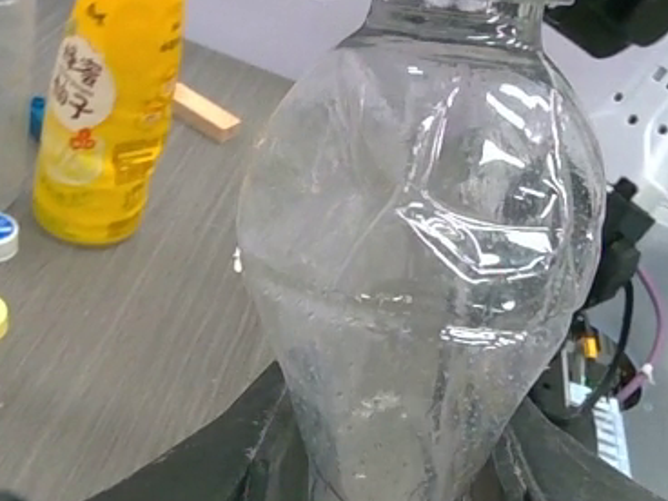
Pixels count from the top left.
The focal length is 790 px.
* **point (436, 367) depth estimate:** 10 centimetres.
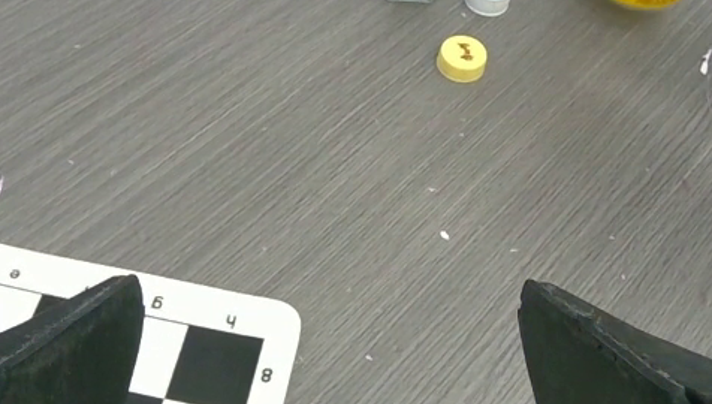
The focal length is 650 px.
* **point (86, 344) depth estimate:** 12 centimetres.
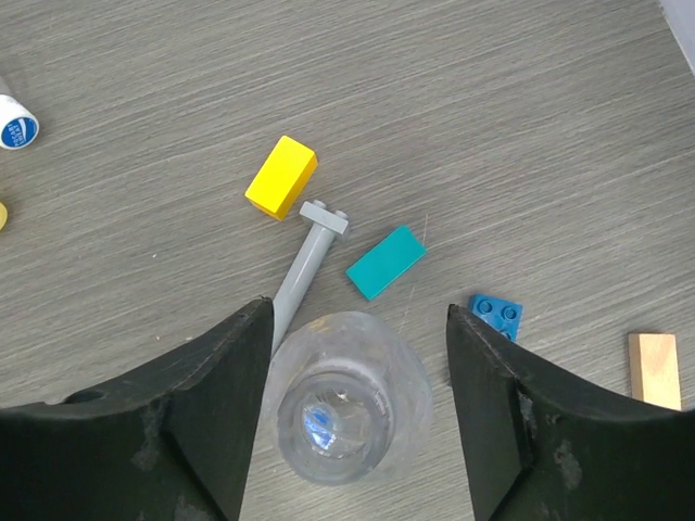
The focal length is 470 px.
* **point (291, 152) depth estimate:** 32 centimetres.
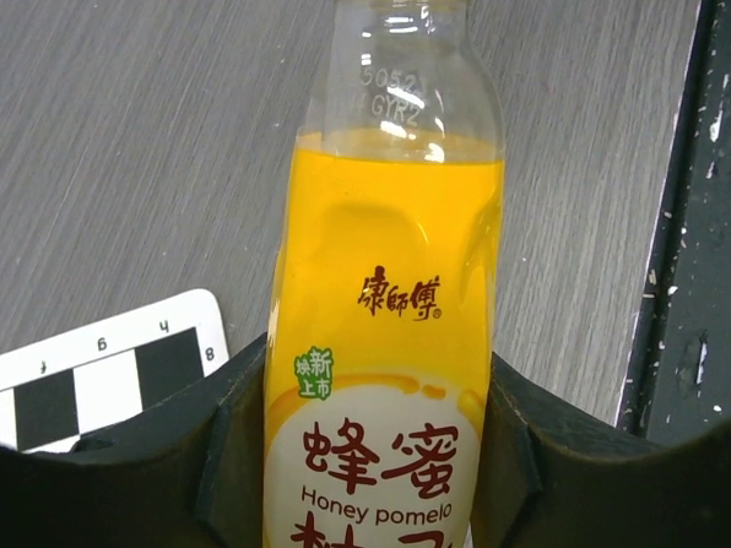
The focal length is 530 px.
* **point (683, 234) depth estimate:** 25 centimetres.
